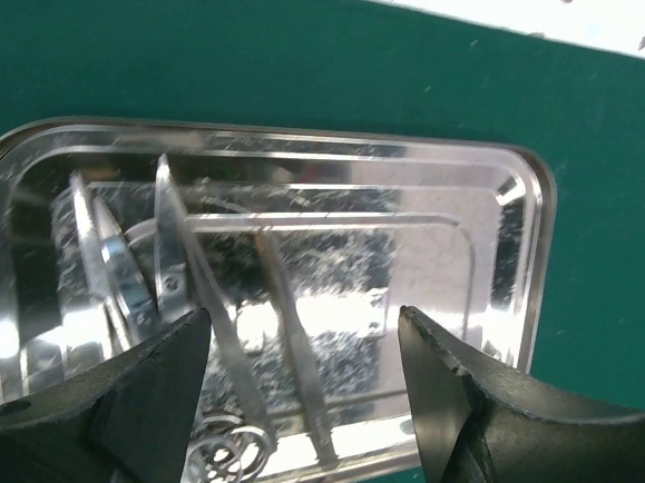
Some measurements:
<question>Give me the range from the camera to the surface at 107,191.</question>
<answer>~156 millimeters</answer>
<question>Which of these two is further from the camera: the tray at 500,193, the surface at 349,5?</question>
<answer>the tray at 500,193</answer>
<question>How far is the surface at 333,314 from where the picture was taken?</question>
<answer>~198 millimeters</answer>
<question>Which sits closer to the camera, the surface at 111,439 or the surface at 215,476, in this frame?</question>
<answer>the surface at 111,439</answer>
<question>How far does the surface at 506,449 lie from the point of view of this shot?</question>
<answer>~64 millimeters</answer>
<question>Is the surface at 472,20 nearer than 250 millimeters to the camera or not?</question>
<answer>yes</answer>
